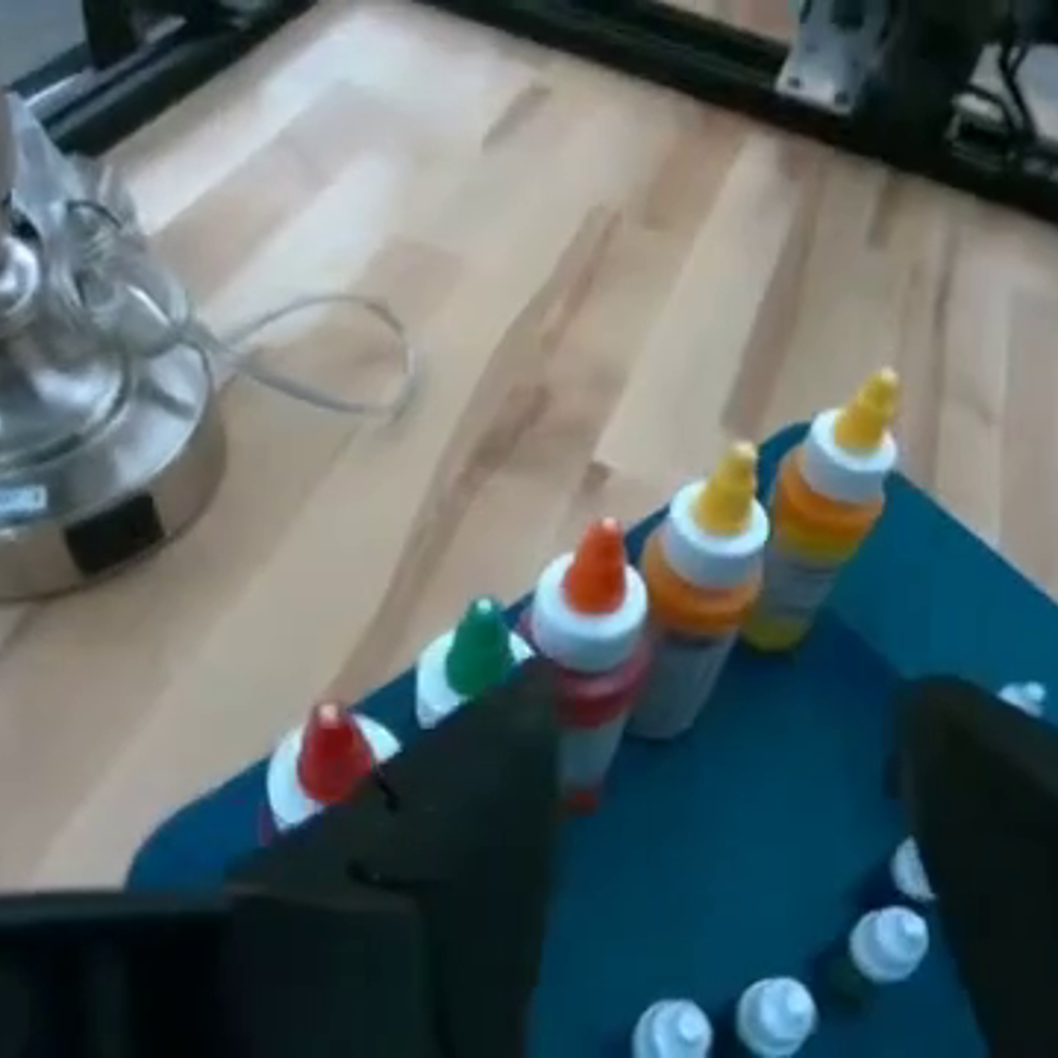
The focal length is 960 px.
Side to side, the width of the white cap at [891, 930] is about 2.0 cm.
